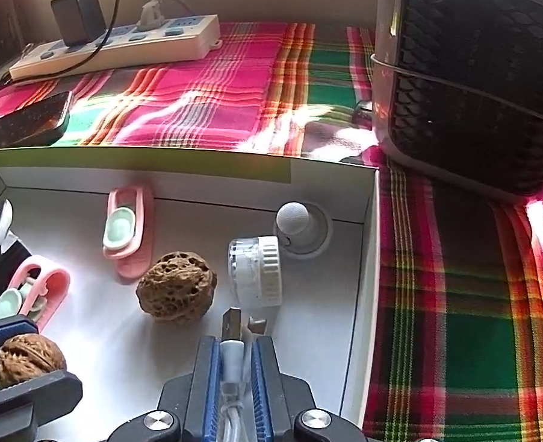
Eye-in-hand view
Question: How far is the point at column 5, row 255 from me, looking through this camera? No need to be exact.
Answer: around 0.14 metres

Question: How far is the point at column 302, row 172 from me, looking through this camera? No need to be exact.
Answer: around 0.16 metres

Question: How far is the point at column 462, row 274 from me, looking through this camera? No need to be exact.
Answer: around 0.16 metres

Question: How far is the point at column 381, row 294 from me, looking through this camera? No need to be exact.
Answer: around 0.15 metres

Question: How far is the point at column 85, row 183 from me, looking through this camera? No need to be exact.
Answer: around 0.19 metres

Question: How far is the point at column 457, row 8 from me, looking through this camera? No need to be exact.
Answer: around 0.13 metres

